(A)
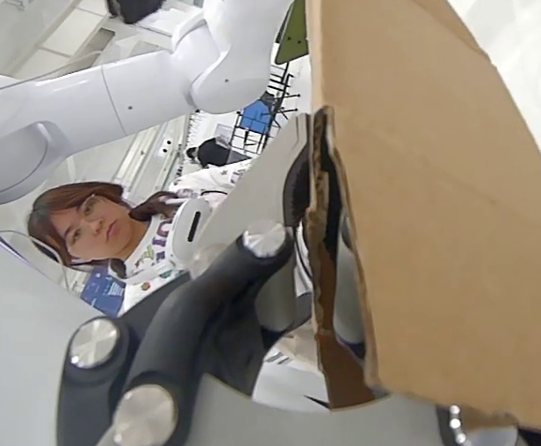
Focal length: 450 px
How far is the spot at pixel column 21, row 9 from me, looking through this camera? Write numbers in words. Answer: Four hundred ninety-one centimetres
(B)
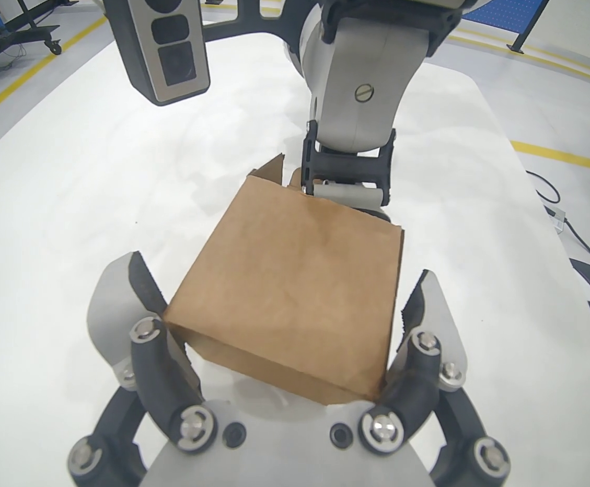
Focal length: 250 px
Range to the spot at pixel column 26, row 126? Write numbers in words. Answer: Twenty-five centimetres
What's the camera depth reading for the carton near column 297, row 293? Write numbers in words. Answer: Ten centimetres
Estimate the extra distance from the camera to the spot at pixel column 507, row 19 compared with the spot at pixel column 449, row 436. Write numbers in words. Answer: Two hundred seven centimetres
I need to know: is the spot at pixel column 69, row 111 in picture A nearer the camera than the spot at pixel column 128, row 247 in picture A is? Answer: Yes
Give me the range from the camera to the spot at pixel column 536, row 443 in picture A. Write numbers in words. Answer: Seven centimetres
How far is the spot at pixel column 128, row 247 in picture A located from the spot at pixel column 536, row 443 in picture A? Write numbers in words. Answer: One hundred seven centimetres
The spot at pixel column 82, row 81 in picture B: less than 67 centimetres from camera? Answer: Yes
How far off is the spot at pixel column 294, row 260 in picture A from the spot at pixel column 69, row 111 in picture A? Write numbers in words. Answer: Forty-nine centimetres
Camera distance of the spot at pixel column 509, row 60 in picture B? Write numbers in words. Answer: Two hundred fourteen centimetres
